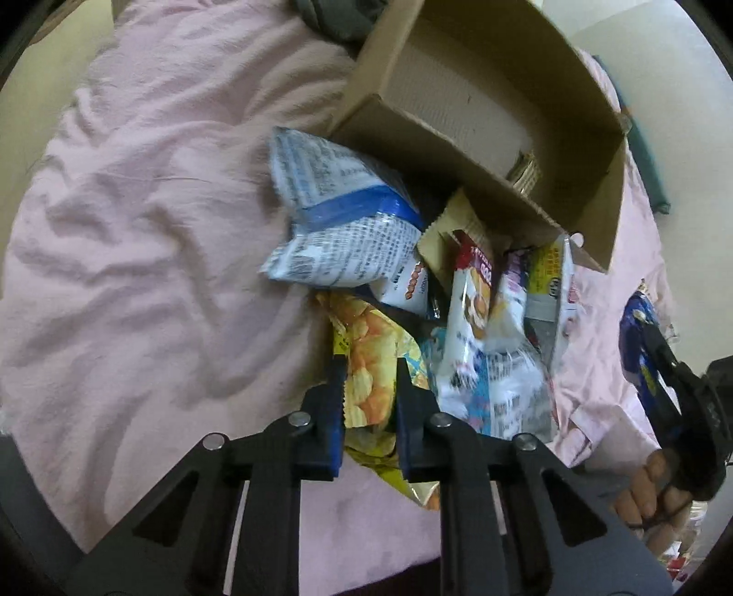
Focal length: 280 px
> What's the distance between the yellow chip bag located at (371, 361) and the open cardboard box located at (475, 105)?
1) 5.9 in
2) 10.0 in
2)
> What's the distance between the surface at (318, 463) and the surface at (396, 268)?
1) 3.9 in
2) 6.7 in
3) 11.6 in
1)
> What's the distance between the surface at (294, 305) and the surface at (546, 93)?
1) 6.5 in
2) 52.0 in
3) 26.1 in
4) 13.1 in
4)
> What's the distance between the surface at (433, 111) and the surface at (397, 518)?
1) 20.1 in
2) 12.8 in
2)
